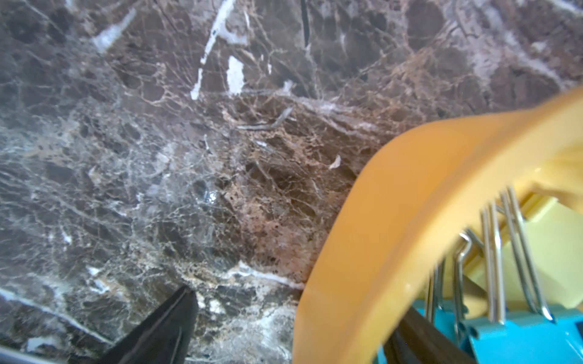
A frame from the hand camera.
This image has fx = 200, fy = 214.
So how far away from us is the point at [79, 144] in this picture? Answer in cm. ~9.4 cm
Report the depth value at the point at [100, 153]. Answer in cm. ~9.5 cm
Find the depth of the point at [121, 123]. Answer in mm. ~92 mm
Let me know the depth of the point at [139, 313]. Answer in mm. ~119 mm
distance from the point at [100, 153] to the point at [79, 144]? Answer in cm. ~1.0 cm
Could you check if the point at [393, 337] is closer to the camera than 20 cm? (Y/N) Y
